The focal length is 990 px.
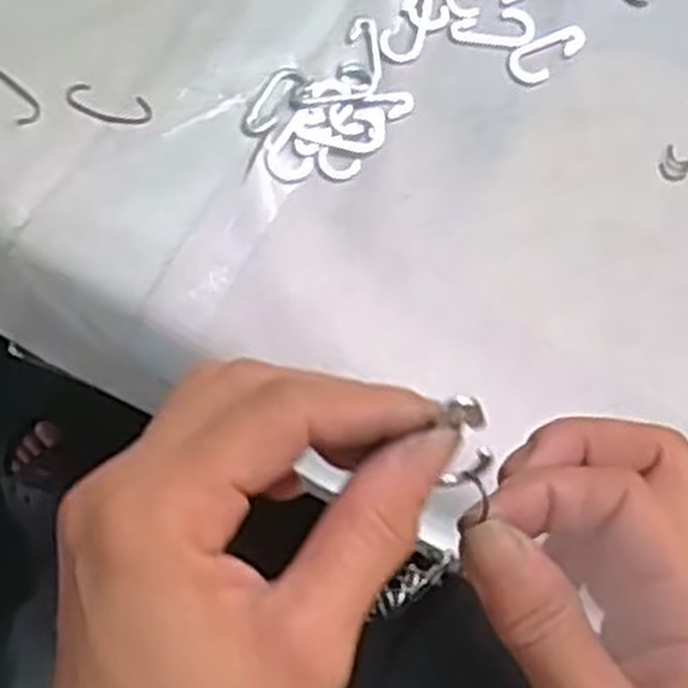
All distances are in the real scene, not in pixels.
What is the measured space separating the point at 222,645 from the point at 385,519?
0.043m

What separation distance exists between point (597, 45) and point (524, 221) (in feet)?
0.309

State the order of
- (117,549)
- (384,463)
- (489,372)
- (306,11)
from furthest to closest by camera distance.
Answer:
(306,11) → (489,372) → (384,463) → (117,549)

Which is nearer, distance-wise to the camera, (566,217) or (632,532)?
(632,532)

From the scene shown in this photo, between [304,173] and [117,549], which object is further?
[304,173]

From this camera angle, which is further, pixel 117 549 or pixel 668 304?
pixel 668 304

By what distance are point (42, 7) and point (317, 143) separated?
132mm

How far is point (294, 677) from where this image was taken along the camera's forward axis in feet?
0.663

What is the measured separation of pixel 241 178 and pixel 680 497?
0.222m

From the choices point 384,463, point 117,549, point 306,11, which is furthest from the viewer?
point 306,11

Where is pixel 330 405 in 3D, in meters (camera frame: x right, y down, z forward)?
(-0.003, 0.013, 0.215)

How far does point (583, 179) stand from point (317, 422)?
24.4cm

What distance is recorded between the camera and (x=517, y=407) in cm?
38.2

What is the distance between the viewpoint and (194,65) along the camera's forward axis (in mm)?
416

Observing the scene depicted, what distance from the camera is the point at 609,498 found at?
24.0 cm

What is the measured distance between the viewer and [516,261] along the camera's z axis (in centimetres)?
39.6

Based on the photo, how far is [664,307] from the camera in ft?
1.310

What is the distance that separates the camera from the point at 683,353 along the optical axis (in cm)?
39.4

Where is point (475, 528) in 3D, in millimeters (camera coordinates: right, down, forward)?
(31, 43, 236)

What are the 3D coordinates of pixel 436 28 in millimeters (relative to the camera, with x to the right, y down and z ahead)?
(41, -138, 430)

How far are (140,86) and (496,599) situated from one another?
0.884 feet

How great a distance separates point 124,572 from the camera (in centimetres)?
19.6

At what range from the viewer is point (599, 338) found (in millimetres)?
390
